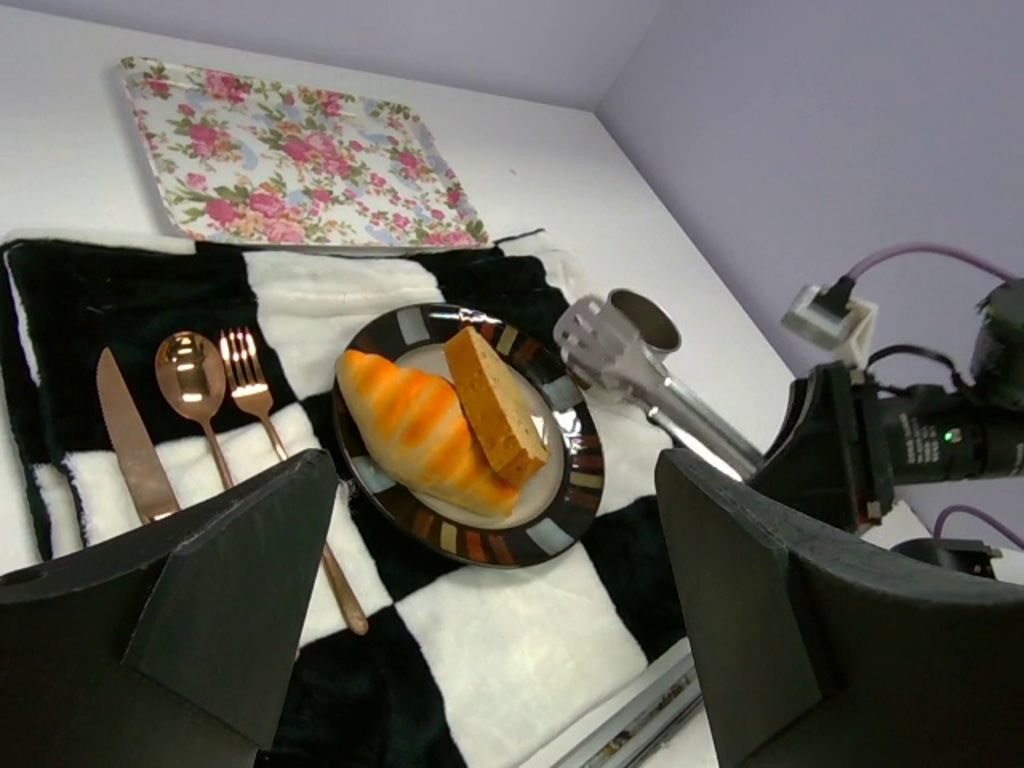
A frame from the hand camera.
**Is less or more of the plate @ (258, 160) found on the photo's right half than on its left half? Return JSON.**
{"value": "less"}

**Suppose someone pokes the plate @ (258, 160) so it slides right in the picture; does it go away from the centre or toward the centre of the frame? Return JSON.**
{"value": "toward the centre"}

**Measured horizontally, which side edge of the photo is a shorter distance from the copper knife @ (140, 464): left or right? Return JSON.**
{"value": "left"}

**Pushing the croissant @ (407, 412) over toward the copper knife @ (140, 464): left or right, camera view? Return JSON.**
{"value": "left"}

